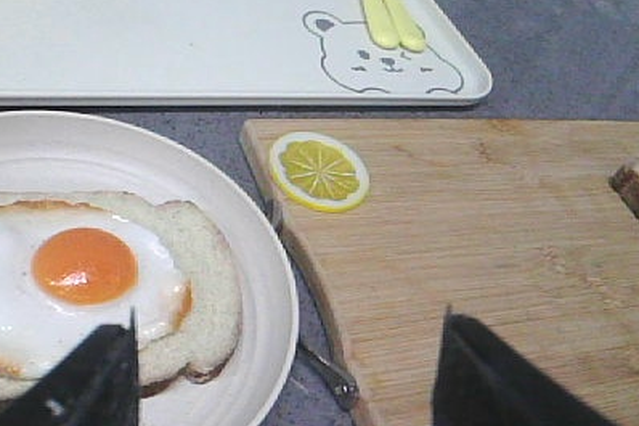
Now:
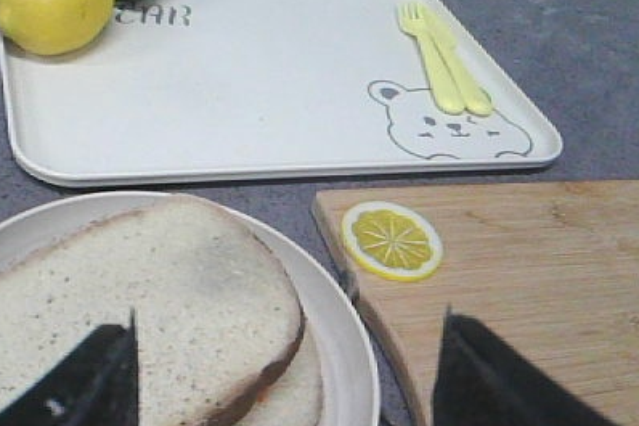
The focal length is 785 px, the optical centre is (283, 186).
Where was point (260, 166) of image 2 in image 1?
[188, 92]
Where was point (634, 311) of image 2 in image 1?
[551, 246]
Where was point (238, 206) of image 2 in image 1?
[163, 132]
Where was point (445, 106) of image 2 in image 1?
[380, 41]
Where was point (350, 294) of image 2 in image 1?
[275, 224]
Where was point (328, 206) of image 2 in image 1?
[256, 135]
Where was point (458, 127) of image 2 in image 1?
[391, 62]
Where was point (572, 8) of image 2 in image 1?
out of view
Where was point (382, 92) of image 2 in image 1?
[317, 23]
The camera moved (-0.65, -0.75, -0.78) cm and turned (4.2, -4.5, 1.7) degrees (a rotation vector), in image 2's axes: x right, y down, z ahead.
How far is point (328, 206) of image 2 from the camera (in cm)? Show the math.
In image 1: (256, 135)
Lens distortion: small
Without the rotation = (256, 135) rotated by (-4.2, 4.5, -1.7) degrees = (317, 193)
Parallax in y = 193 - 206 = -13 px
Pixels from centre = 193 - 186 = 7 px
Depth = (focal length * move down - pixels from centre * move ahead) / parallax = (785 * (-0.75) - 7 * (-0.78)) / (-13) = (-588.75 - (-5.46)) / (-13) = -583.29 / (-13) = 44.9 cm
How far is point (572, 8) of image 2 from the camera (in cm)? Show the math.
In image 1: out of view, so can't triangulate
Depth by eye ≈ 79.6 cm
